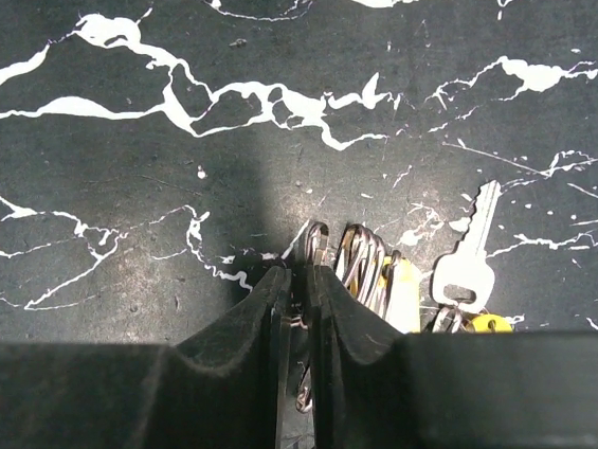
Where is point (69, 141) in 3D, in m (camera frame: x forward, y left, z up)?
(0.142, 0.078, 0.028)

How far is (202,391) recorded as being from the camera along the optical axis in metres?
0.044

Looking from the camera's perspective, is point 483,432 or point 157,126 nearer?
point 483,432

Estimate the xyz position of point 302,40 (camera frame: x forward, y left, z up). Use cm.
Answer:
(15.2, -0.1, 6.7)

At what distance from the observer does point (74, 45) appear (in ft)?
0.465

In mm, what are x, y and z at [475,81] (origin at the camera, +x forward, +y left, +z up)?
(162, -70, 57)

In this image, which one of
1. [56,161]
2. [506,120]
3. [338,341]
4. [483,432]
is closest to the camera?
[483,432]

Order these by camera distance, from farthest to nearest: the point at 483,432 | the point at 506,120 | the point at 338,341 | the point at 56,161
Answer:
the point at 506,120 > the point at 56,161 > the point at 338,341 > the point at 483,432

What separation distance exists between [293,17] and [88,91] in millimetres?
77

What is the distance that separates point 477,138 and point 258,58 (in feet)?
0.296

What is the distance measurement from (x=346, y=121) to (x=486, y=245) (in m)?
0.075

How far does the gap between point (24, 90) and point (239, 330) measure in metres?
0.117

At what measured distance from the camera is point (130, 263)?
0.481 ft

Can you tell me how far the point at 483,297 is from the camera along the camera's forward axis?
0.165 metres

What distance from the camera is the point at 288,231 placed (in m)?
0.154

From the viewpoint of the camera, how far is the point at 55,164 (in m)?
0.142

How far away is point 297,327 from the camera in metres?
0.157

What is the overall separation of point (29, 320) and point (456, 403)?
15.4cm

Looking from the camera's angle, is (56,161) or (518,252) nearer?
(56,161)

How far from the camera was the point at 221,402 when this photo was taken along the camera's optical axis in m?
0.049

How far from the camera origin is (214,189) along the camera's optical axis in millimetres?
150

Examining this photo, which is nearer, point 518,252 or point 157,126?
point 157,126

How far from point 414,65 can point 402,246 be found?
70mm
